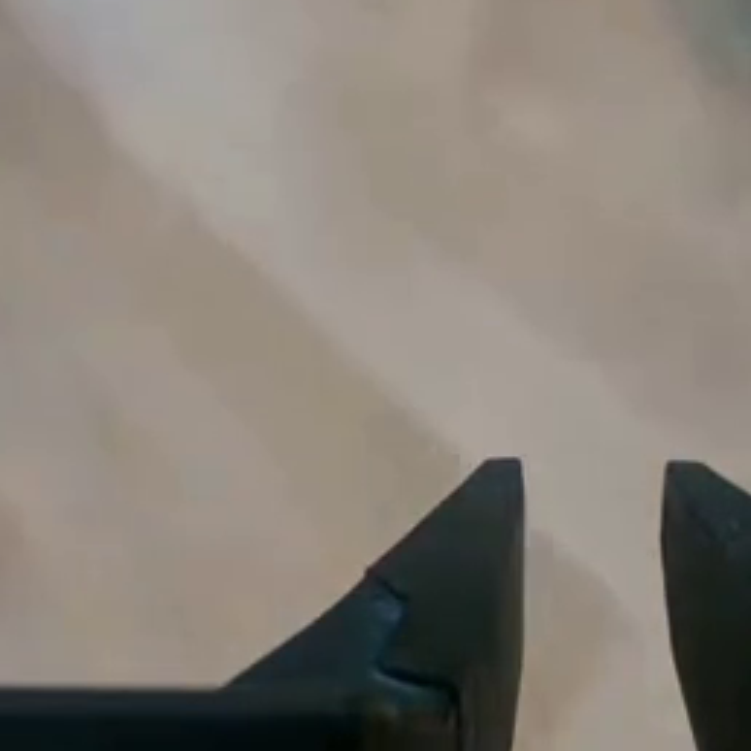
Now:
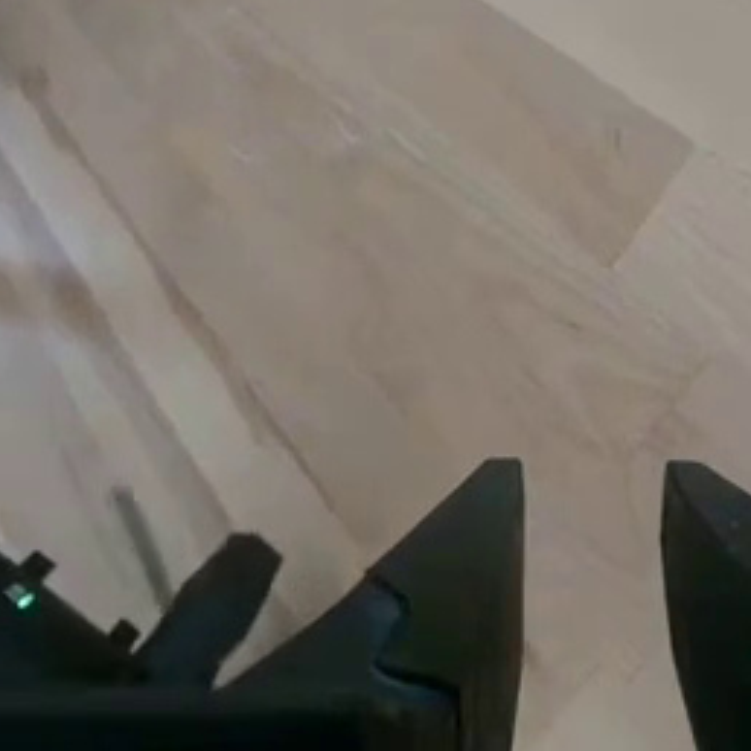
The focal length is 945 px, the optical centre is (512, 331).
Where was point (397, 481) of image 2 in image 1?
out of view
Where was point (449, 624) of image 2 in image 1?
on the gripper
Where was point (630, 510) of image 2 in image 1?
out of view
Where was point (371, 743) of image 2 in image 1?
on the gripper
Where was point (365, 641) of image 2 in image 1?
on the gripper
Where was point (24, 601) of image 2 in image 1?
out of view
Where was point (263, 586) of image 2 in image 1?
out of view
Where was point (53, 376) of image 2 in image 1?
out of view
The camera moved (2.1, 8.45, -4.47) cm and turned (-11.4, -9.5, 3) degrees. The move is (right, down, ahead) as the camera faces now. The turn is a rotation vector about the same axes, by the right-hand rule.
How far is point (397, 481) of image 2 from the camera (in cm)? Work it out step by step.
Match in image 1: out of view, so can't triangulate
Depth by eye ≈ 34.9 cm
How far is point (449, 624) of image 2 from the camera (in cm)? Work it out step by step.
Match in image 1: it moves with the camera, so can't triangulate
Depth by eye ≈ 6.6 cm
